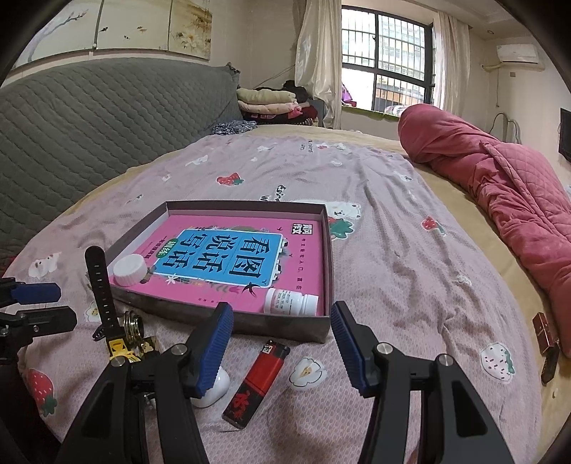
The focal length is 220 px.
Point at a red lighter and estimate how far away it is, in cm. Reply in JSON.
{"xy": [264, 371], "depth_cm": 15.8}
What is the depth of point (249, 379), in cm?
15.5
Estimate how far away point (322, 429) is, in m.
0.120
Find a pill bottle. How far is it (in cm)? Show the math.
Position in the image: (280, 302)
Edges: (265, 300), (316, 307)
Size in the image = sqrt((316 - 265)^2 + (307 - 300)^2) = 51 px
True size ≈ 4.6 cm
Distance = focal length * true size / size in the image = 220 * 4.6 / 51 = 19.8 cm
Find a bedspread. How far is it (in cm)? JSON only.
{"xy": [411, 276], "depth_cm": 25.5}
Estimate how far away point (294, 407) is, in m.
0.138
